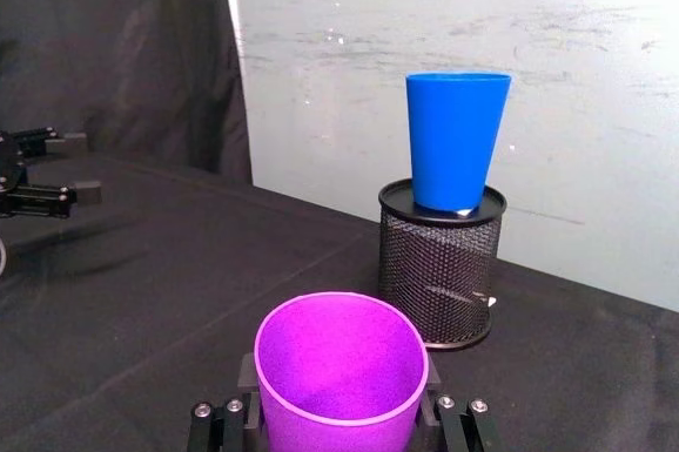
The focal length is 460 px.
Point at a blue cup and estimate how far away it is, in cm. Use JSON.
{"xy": [456, 108], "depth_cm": 26.6}
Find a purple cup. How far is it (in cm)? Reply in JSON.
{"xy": [341, 358], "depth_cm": 16.8}
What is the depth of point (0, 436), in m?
0.257
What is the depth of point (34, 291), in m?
0.405
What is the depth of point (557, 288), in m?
0.388
